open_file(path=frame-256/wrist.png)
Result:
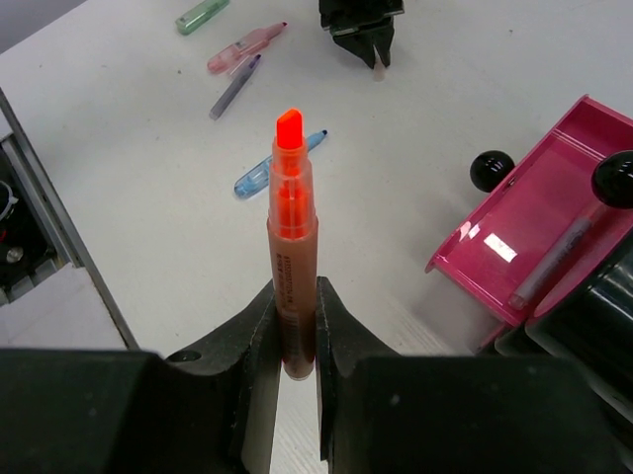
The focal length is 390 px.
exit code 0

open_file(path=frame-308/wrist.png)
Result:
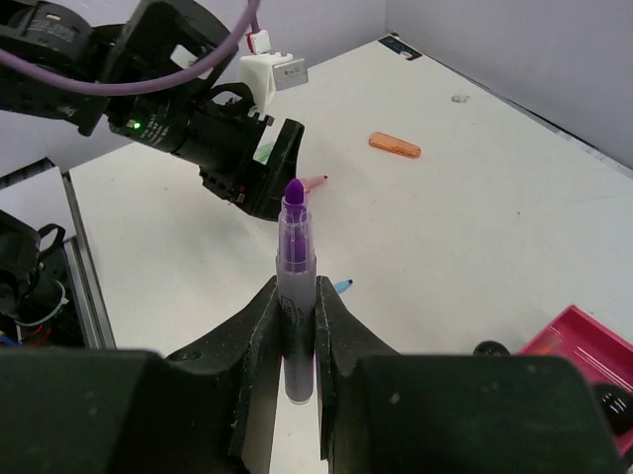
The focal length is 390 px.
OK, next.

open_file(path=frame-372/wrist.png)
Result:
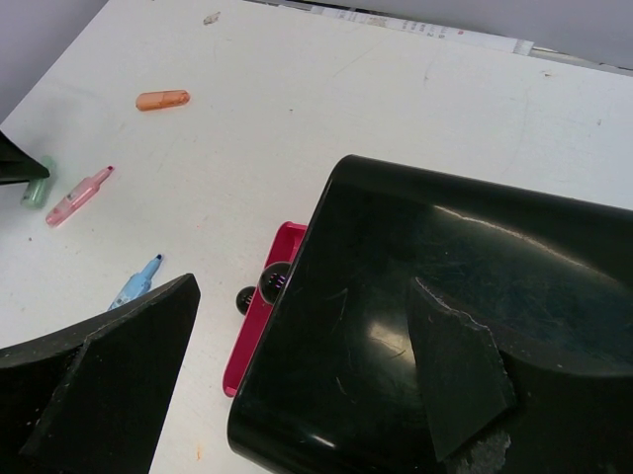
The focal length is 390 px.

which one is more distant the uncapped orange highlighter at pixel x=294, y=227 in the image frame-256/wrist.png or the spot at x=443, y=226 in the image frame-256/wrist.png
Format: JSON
{"answer": "spot at x=443, y=226 in the image frame-256/wrist.png"}
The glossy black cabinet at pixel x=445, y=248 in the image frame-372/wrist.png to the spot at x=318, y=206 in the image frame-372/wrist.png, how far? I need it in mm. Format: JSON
{"answer_mm": 76}
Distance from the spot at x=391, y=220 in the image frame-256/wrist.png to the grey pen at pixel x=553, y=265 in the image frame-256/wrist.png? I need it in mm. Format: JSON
{"answer_mm": 152}
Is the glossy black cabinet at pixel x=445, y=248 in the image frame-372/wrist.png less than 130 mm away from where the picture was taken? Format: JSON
{"answer": false}
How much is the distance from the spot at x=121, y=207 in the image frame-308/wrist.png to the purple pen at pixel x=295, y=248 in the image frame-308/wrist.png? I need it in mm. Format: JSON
{"answer_mm": 591}
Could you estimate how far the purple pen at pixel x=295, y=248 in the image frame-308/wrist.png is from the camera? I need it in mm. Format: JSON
{"answer_mm": 100}
